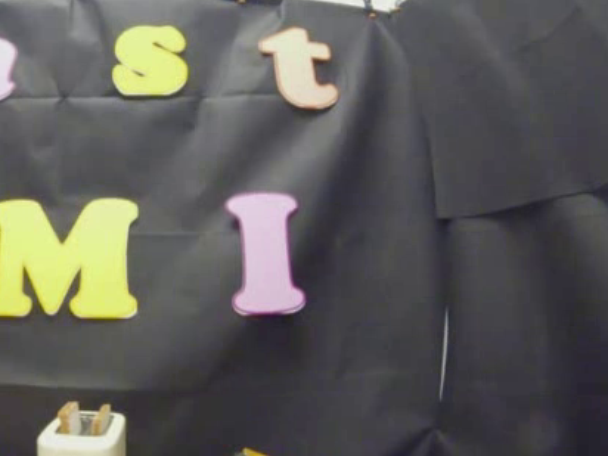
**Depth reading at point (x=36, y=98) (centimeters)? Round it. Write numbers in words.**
One hundred three centimetres

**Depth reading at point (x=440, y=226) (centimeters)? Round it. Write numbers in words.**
One hundred twenty-four centimetres

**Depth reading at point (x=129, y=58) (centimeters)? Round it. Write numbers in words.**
One hundred fourteen centimetres

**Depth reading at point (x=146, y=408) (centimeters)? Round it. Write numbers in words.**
Ninety-three centimetres

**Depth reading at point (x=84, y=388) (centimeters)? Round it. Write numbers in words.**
Eighty-nine centimetres

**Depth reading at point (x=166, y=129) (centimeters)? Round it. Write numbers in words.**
One hundred eleven centimetres

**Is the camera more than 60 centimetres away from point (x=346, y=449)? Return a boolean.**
True

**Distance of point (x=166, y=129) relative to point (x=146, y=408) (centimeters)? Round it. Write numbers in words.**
Seventy-five centimetres

